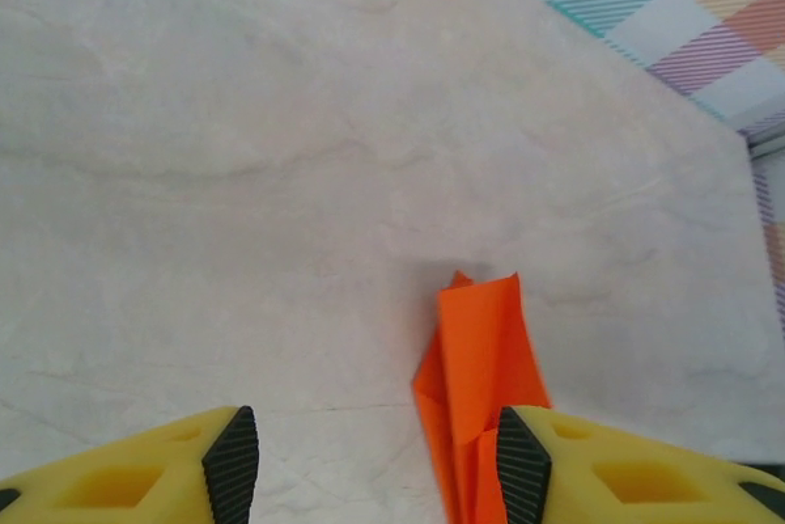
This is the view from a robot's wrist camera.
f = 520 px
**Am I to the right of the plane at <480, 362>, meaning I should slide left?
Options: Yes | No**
No

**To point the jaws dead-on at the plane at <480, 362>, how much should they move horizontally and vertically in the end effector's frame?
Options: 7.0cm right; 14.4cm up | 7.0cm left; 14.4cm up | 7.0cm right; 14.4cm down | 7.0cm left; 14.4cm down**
7.0cm right; 14.4cm down

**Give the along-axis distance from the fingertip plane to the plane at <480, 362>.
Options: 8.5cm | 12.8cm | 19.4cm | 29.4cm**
19.4cm

